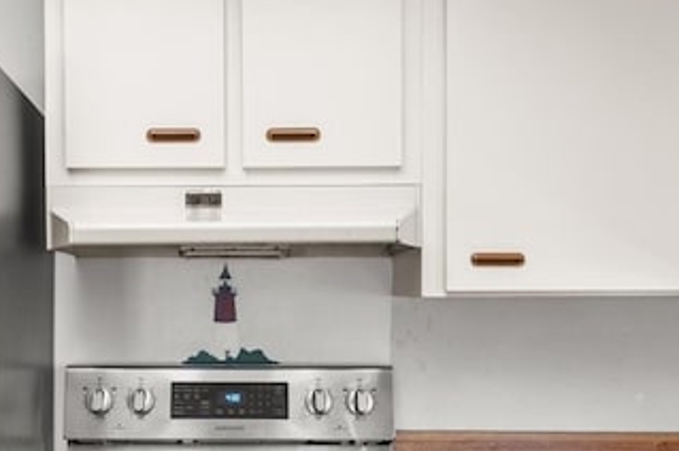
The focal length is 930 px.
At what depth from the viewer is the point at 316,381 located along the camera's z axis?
2.14 meters

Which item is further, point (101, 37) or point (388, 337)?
point (388, 337)

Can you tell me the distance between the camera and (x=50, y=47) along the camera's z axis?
74.5 inches

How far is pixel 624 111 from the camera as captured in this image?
6.69 ft

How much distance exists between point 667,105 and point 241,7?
35.6 inches

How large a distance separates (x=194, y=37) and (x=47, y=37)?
0.30 m

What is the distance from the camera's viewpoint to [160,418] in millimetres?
2099

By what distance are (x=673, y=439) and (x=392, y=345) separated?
698 mm

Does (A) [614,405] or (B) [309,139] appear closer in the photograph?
(B) [309,139]

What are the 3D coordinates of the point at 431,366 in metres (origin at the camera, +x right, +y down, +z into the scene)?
(0.22, 0.34, 2.28)

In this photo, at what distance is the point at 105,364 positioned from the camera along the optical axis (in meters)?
2.14

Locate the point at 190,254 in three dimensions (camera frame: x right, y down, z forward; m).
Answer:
(-0.35, 0.07, 2.19)

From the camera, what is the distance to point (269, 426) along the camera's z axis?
2118 millimetres

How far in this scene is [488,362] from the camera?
7.53 ft

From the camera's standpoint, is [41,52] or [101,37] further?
[41,52]

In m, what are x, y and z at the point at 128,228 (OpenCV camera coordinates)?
(-0.42, 0.01, 1.81)

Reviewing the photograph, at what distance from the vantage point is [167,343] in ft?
7.27

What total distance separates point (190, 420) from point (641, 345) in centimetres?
110

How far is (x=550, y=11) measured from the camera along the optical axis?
2028mm

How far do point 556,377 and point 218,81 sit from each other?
1.09 m

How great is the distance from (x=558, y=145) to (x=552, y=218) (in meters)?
0.15
